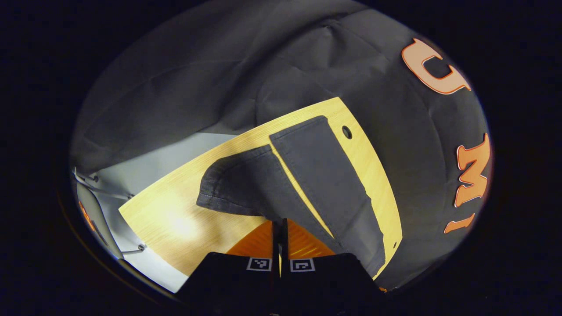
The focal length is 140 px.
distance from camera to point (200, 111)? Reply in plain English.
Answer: 0.629 m.
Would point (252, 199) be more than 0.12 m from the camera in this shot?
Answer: Yes
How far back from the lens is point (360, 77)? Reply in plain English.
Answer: That's 0.406 m.
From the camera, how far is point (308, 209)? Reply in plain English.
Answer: Roughly 0.290 m.
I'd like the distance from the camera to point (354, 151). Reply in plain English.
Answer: About 0.463 m.
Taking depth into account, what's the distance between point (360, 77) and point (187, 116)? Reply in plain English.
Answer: It comes to 0.852 m.
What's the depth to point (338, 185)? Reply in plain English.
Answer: That's 0.355 m.
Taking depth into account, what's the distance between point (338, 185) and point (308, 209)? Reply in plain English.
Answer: That's roughly 0.126 m.
